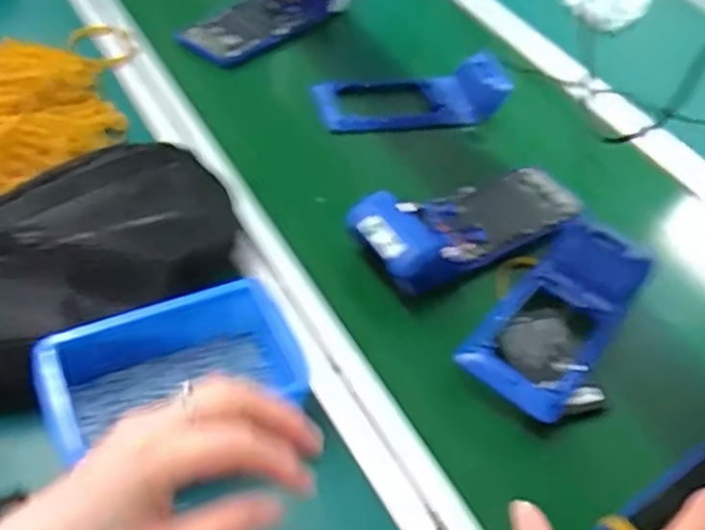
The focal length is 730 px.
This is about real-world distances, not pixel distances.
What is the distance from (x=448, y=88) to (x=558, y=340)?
1.065ft

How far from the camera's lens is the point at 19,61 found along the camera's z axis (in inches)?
24.92

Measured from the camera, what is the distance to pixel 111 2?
0.842m

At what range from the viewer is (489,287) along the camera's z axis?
0.610 metres

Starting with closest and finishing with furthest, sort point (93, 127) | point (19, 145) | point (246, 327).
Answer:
point (246, 327)
point (19, 145)
point (93, 127)

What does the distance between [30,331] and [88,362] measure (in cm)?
3.9

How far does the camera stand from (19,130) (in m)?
0.572

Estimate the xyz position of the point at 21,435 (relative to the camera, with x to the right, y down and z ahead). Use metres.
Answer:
(-0.212, 0.109, 0.476)

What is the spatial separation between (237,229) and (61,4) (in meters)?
0.449

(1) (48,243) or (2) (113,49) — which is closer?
(1) (48,243)

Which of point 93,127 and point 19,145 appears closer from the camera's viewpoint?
point 19,145

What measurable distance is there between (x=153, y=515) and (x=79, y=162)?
0.298 metres

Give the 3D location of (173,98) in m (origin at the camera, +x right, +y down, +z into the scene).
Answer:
(-0.192, -0.179, 0.796)

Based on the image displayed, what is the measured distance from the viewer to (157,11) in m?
0.938

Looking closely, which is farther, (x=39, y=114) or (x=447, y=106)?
(x=447, y=106)

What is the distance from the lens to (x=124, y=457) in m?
0.312

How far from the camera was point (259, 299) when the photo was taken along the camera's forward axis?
487mm

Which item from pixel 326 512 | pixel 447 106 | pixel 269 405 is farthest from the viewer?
pixel 447 106

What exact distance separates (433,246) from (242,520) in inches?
11.54

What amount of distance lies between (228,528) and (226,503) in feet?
0.034

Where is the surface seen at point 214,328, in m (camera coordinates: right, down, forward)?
(-0.093, 0.043, 0.500)

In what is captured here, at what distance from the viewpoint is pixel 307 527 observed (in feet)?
1.481

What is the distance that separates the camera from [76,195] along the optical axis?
19.86 inches
